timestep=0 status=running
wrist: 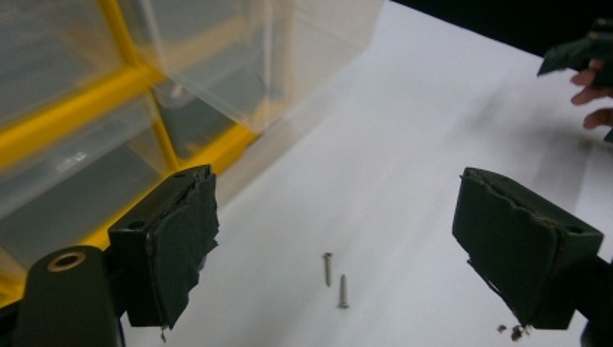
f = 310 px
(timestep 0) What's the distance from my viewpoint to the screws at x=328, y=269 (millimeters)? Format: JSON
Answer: {"value_mm": 237}
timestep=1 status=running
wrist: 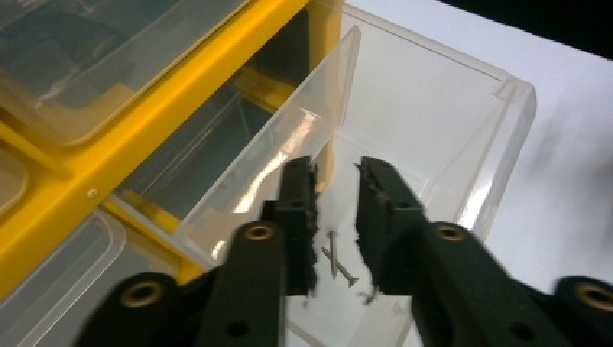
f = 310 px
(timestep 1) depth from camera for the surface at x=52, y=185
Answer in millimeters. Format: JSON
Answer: {"value_mm": 78}
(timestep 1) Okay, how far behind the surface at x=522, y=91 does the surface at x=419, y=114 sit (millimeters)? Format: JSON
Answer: {"value_mm": 43}
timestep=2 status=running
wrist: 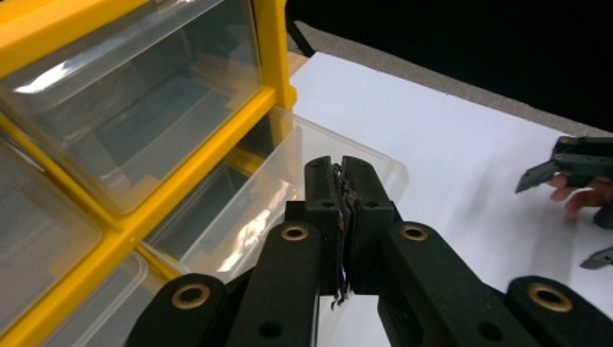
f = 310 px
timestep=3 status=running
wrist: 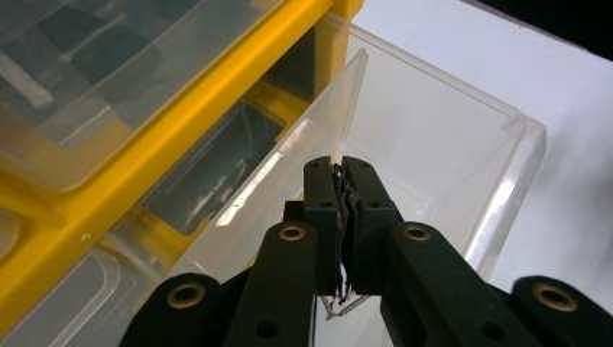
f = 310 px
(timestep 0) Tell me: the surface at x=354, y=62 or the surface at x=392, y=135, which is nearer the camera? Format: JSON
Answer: {"value": "surface at x=392, y=135"}
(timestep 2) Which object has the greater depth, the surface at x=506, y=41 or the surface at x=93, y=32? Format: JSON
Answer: {"value": "surface at x=506, y=41"}
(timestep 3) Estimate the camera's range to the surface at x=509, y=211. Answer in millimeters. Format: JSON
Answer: {"value_mm": 101}
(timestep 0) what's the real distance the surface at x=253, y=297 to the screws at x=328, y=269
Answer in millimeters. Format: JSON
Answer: {"value_mm": 58}
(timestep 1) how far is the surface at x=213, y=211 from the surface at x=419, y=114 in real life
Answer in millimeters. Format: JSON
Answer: {"value_mm": 111}
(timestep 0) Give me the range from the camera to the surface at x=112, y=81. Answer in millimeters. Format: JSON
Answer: {"value_mm": 167}
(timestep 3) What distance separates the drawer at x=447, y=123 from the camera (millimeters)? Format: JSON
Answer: {"value_mm": 137}
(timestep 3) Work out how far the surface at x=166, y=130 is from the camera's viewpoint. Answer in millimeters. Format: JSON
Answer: {"value_mm": 91}
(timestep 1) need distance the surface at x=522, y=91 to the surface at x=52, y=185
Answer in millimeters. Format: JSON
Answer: {"value_mm": 151}
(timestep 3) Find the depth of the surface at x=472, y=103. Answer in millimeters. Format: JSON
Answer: {"value_mm": 122}
